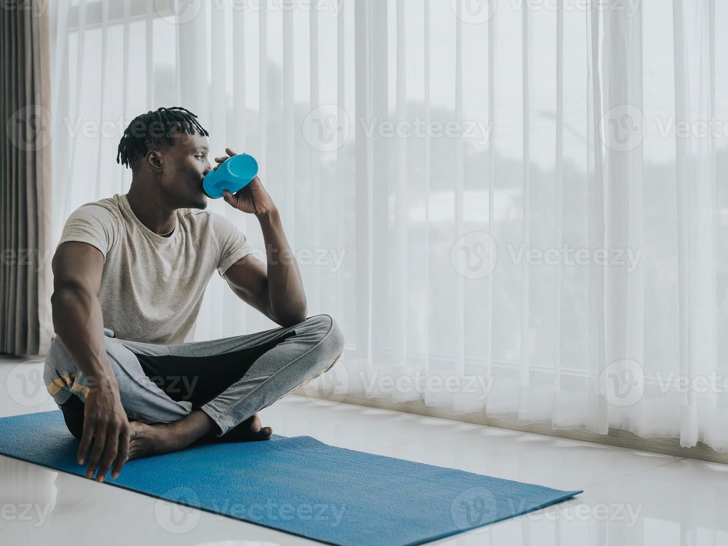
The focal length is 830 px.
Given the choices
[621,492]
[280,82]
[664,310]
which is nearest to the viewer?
[621,492]

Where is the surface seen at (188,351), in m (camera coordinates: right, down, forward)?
(-0.45, 0.20, 2.15)

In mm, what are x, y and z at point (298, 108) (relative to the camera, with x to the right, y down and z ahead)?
(-233, -584, 2957)

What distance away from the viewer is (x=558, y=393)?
225 centimetres

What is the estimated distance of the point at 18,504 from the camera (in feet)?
5.40

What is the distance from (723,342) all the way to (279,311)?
1109 mm

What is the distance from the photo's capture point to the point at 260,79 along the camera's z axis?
3047 mm

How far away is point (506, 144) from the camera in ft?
7.84

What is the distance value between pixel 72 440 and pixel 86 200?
1.85 m

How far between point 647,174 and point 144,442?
1.41 metres

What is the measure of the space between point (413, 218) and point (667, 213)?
80 centimetres

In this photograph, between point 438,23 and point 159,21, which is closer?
point 438,23

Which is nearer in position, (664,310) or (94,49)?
(664,310)

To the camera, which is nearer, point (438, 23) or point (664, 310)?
point (664, 310)

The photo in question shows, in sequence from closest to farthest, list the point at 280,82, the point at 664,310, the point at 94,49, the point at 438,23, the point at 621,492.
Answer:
the point at 621,492, the point at 664,310, the point at 438,23, the point at 280,82, the point at 94,49

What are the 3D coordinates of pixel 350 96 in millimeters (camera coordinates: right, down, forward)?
(-47, -598, 2816)

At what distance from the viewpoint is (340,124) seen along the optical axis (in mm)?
2820

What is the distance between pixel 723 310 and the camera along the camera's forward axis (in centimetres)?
201

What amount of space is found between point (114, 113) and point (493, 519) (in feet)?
9.01

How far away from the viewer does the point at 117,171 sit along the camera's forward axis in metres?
3.57

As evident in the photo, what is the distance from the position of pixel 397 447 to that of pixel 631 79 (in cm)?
113

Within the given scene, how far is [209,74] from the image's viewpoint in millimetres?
3270

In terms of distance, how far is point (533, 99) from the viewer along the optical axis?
7.64 feet
